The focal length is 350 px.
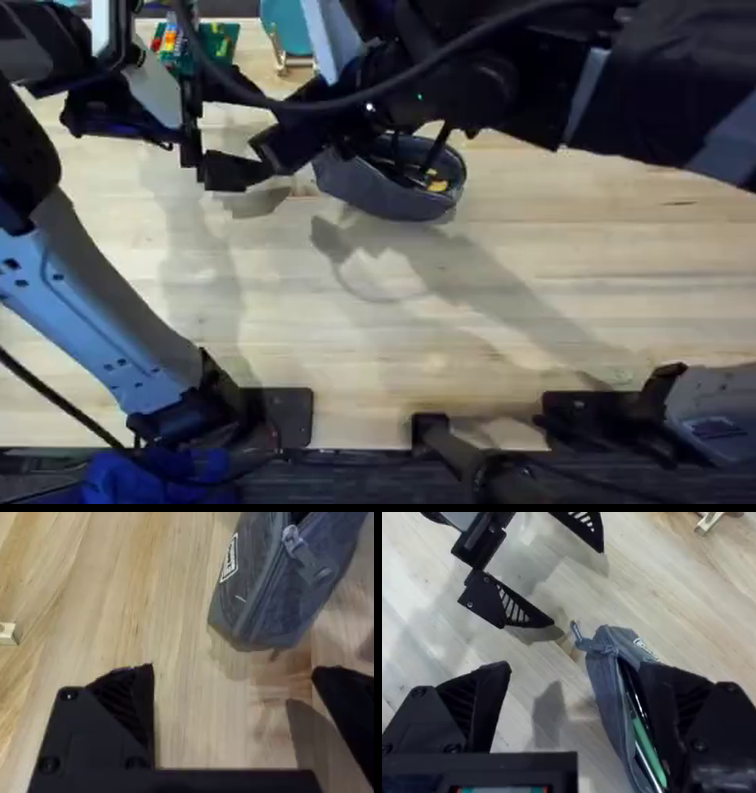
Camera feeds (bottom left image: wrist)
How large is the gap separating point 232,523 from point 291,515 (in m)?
0.126

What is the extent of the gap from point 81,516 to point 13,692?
208mm

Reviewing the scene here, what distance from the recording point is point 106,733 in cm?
13.6

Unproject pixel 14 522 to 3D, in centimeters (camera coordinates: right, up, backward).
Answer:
(-19.6, 14.7, -37.9)

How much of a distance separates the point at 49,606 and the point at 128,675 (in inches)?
7.32

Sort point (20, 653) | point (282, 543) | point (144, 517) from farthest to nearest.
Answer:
point (144, 517) > point (20, 653) > point (282, 543)

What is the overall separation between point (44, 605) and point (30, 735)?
0.125 m

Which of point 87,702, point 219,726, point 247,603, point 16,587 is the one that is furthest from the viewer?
point 16,587

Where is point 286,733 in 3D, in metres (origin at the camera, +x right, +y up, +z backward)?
(0.071, -0.059, -0.260)

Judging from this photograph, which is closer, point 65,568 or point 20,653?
point 20,653

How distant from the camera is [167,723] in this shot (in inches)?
10.54

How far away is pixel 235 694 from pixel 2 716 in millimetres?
190

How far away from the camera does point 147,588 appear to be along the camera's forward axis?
0.326m

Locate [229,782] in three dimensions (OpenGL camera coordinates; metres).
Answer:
(0.012, -0.038, -0.105)

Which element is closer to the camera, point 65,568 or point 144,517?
point 65,568

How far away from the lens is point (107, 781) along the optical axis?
11.1cm

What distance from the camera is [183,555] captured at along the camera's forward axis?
1.119 feet

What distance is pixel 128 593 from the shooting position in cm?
32.5

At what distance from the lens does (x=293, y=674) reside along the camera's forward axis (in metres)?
0.280

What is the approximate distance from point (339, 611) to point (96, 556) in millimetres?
231

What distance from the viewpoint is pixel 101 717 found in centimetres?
14.3

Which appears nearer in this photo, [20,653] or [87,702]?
[87,702]

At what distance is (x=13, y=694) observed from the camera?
0.285 metres
